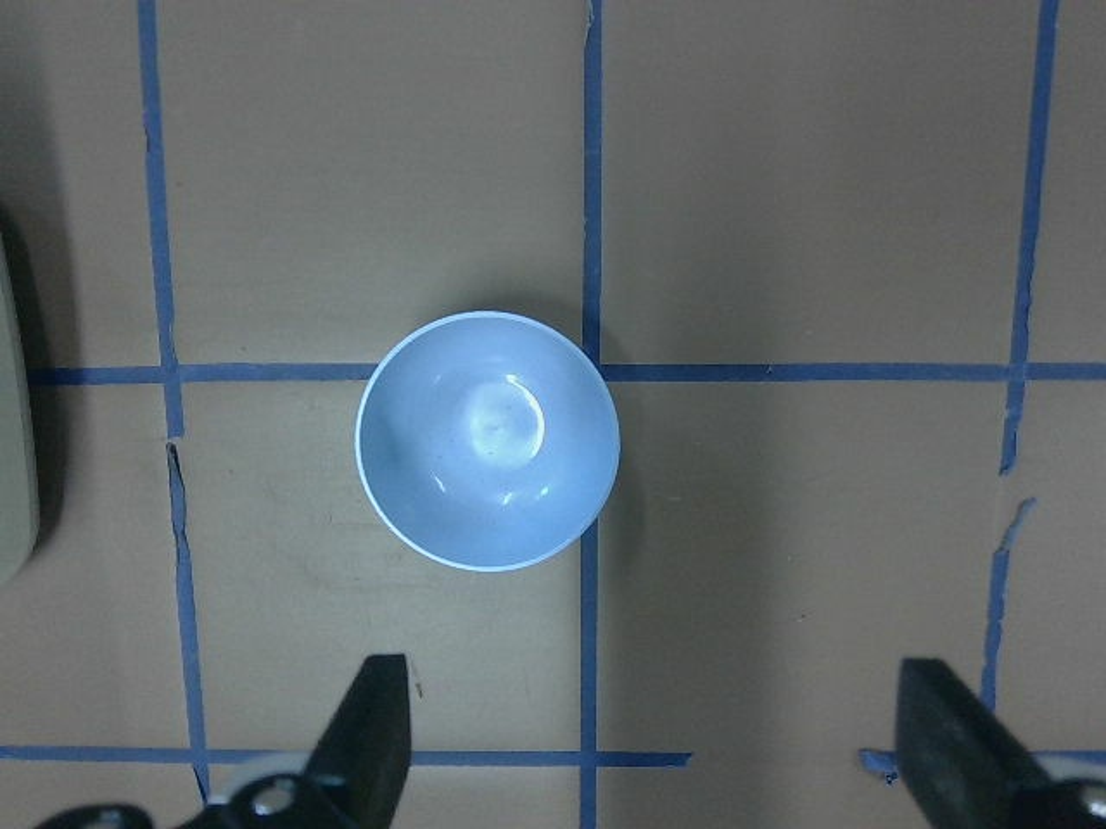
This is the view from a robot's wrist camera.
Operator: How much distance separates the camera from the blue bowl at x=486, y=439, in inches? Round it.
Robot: 18 inches.
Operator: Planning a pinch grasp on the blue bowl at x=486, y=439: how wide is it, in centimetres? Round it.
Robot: 14 centimetres.
